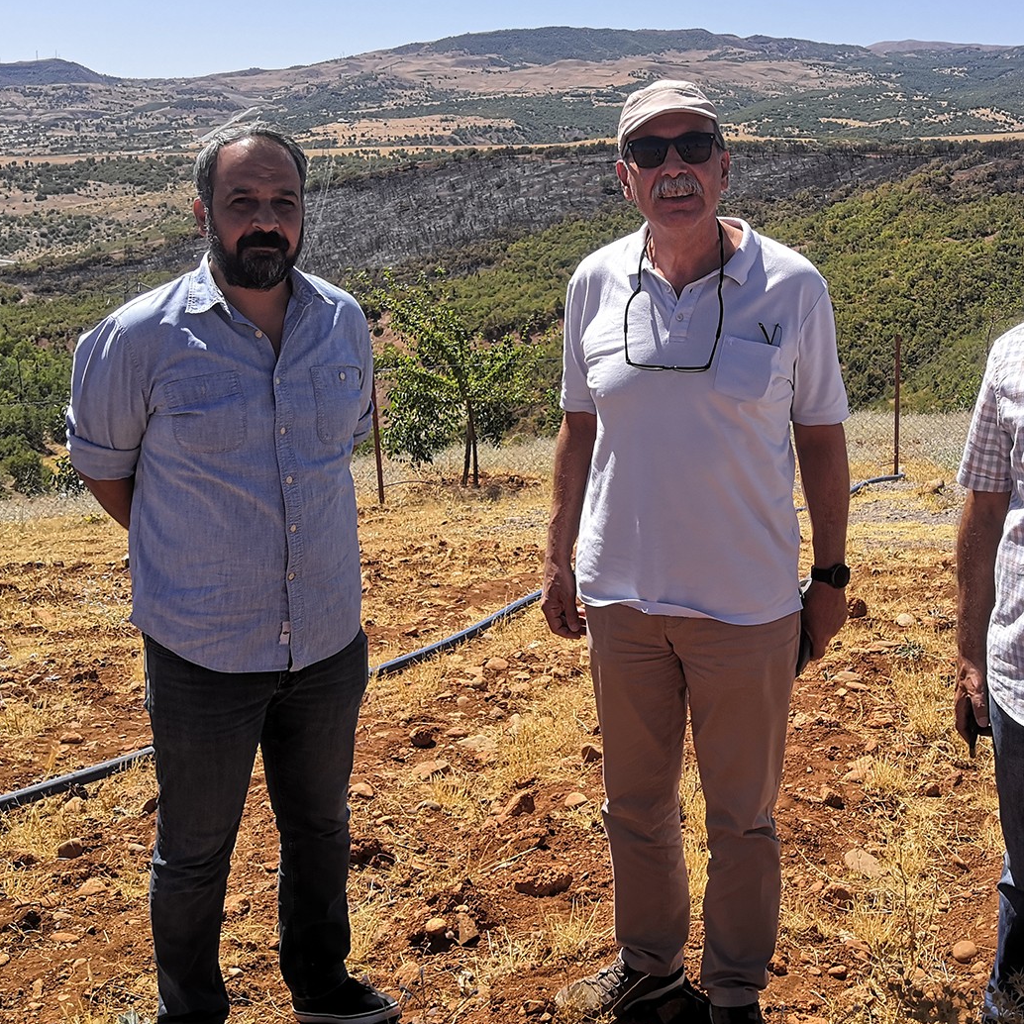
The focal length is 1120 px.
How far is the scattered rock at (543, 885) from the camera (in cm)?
328.1
